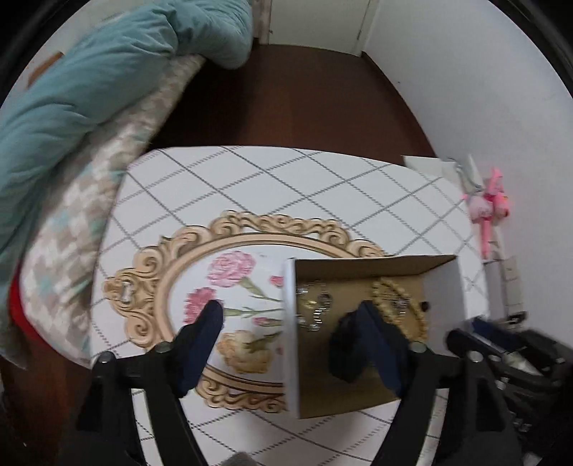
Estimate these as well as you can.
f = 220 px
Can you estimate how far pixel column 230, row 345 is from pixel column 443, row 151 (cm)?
roughly 117.9 cm
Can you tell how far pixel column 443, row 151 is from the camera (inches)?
32.4 in or so.
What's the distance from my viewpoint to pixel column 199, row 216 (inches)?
Approximately 9.4 in.
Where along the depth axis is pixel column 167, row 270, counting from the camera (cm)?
21.2 cm from the camera.
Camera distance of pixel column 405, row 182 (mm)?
I'd say 294 mm.
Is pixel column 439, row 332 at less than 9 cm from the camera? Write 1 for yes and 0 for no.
0
